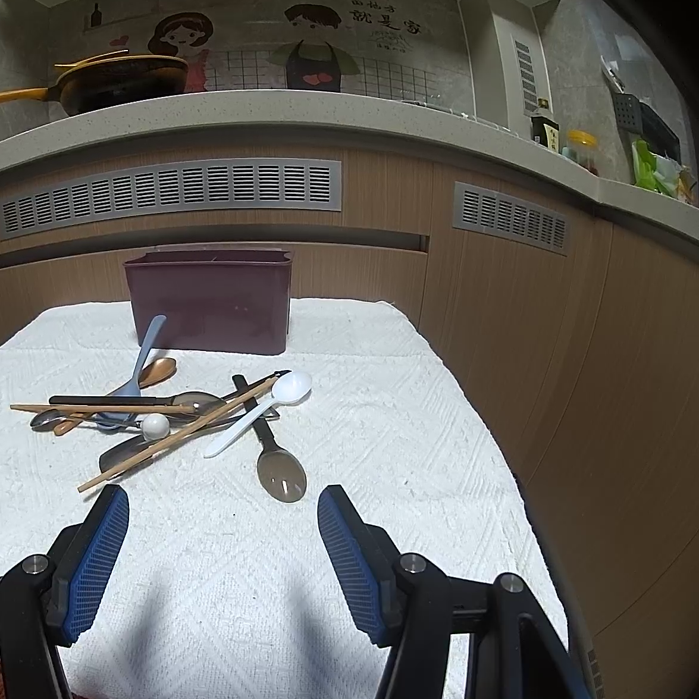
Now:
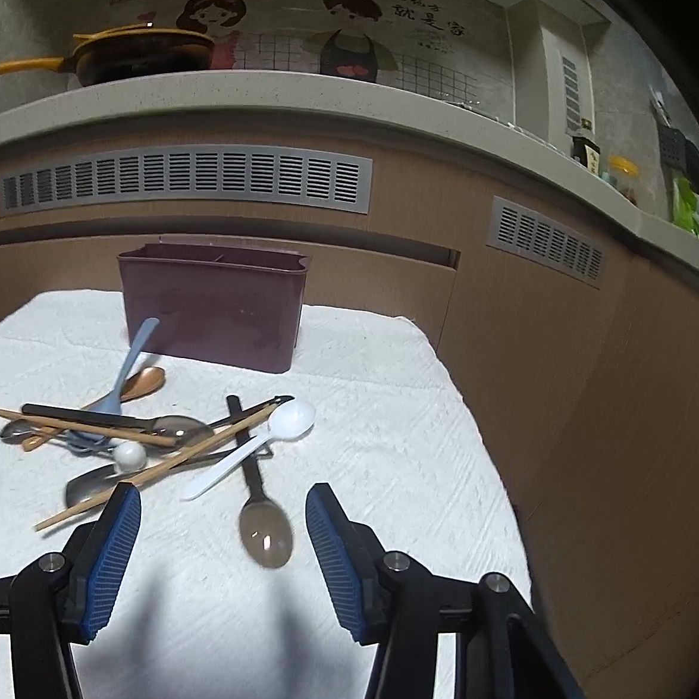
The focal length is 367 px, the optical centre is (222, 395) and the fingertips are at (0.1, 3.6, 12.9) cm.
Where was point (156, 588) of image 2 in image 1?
[191, 528]
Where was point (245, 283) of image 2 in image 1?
[239, 280]
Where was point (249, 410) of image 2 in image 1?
[254, 384]
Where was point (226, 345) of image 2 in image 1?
[226, 336]
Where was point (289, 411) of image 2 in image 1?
[288, 381]
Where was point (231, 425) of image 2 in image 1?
[240, 396]
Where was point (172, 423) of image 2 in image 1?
[189, 398]
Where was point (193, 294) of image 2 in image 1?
[194, 292]
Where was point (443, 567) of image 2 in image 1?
[440, 494]
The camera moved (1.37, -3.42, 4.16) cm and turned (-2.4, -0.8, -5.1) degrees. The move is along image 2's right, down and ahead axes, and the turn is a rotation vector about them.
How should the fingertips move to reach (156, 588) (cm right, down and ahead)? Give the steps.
In image 1: (191, 528)
Lens distortion: too large to triangulate
Depth ≈ 17.8 cm
Right of the camera ≈ -3.6 cm
Down from the camera ≈ 10.5 cm
From the fingertips = (right, down, depth) - fingertips = (-3.6, 10.5, 17.8) - (0.1, 3.6, 12.9) = (-3.7, 6.9, 4.9) cm
Between the fingers? no
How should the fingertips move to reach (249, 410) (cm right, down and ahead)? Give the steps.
In image 1: (254, 384)
Lens distortion: small
Corrected for the turn = (254, 384) rotated by (2.4, 0.8, 5.1) degrees = (261, 372)
Parallax in y = 372 - 410 = -38 px
Pixels from centre = 372 - 395 = -23 px
Depth = (focal length * move down - pixels from centre * move ahead) / parallax = (367 * (-3.42) - (-23) * 4.16) / (-38) = (-1255.14 - (-95.68)) / (-38) = -1159.46 / (-38) = 30.5 cm
Right of the camera = (x - centre x) * depth / focal length = (249 - 222) * 30.5 / 367 = 2.2 cm
Down from the camera = (y - centre y) * depth / focal length = (410 - 395) * 30.5 / 367 = 1.2 cm
From the fingertips = (right, down, depth) - fingertips = (2.2, 1.2, 30.5) - (0.1, 3.6, 12.9) = (2.1, -2.4, 17.6) cm
Between the fingers? no
